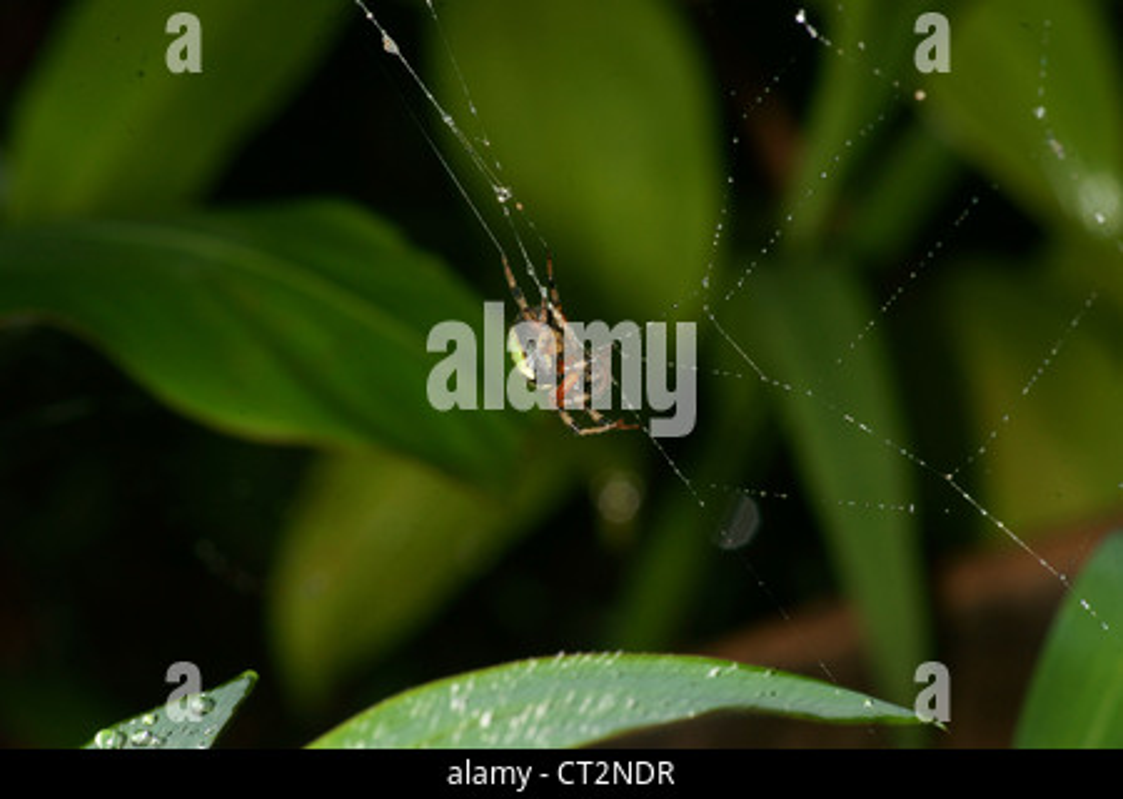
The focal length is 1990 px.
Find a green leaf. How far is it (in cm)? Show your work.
Pixel: (592, 700)
Opposite edges: (313, 745), (907, 710)
Span in pixels = √((907 - 313)² + (745 - 710)²) = 595 px
Actual span ≈ 6.5 cm
Depth = focal length × actual span / span in pixels = 1990 × 6.5 / 595 = 21.7 cm
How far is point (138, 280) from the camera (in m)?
0.31
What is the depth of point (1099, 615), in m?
0.25
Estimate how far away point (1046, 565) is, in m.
0.30
